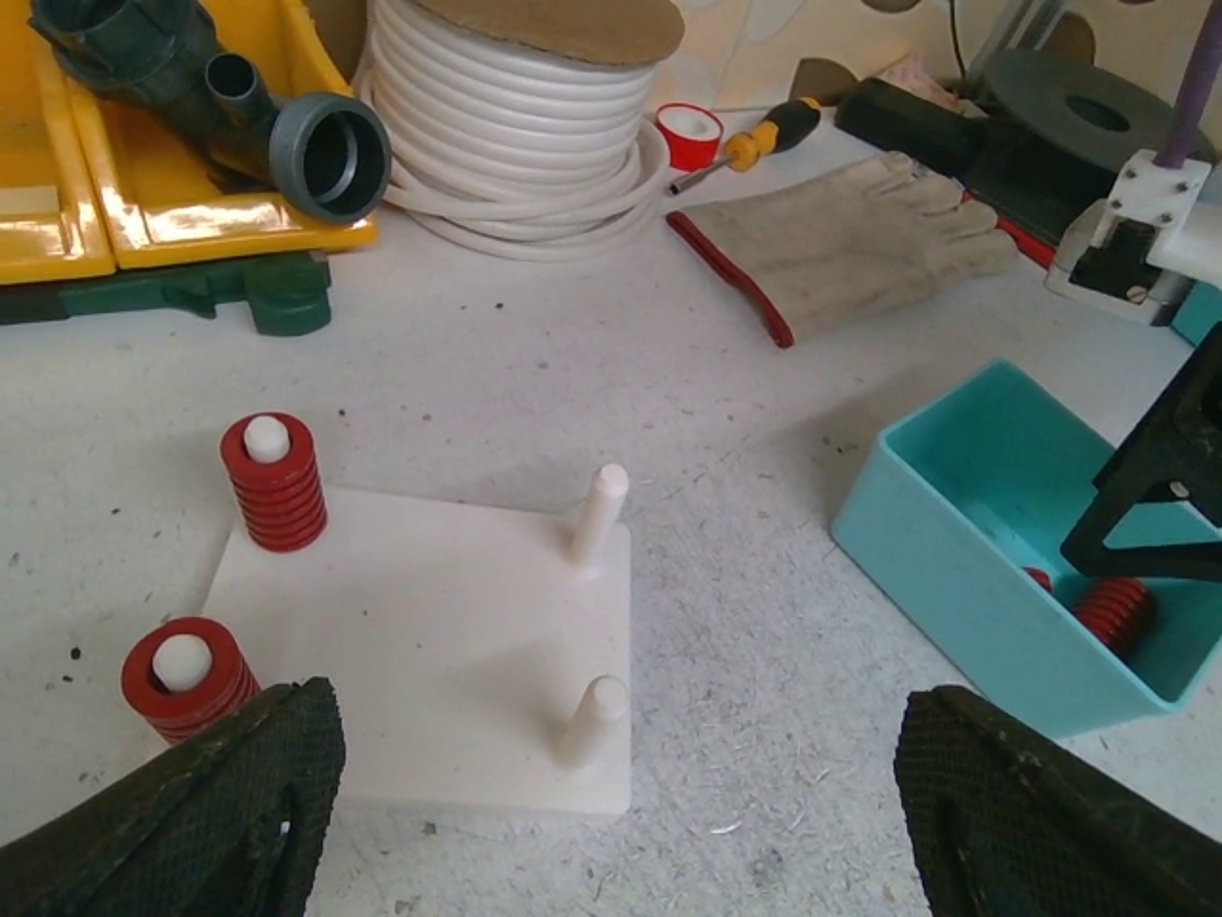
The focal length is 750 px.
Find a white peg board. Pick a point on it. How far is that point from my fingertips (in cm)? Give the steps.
Where the fingertips would meet: pixel (628, 729), depth ~ 9.5 cm
White peg board: pixel (440, 648), depth ~ 27.8 cm
Forward = object depth - fingertip depth = 27.8 - 9.5 = 18.3 cm
Right of the fingertips ~ -6.9 cm
Down from the fingertips ~ 3.4 cm
Total distance = sqrt(forward**2 + right**2 + down**2) = sqrt(18.3**2 + (-6.9)**2 + 3.4**2) = 19.9 cm
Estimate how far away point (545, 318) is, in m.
0.417
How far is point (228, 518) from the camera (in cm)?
30.3
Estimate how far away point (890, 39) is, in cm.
64.0
